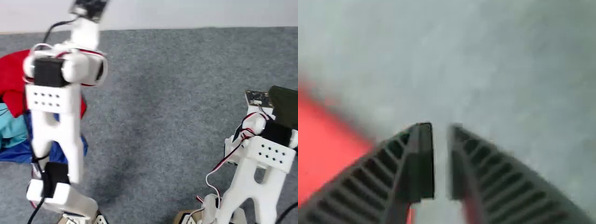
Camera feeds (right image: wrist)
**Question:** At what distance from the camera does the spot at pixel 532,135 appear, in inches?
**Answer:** About 13.0in

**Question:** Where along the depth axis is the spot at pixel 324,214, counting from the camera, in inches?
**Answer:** About 3.8in

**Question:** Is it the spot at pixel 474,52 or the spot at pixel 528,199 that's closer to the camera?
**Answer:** The spot at pixel 528,199

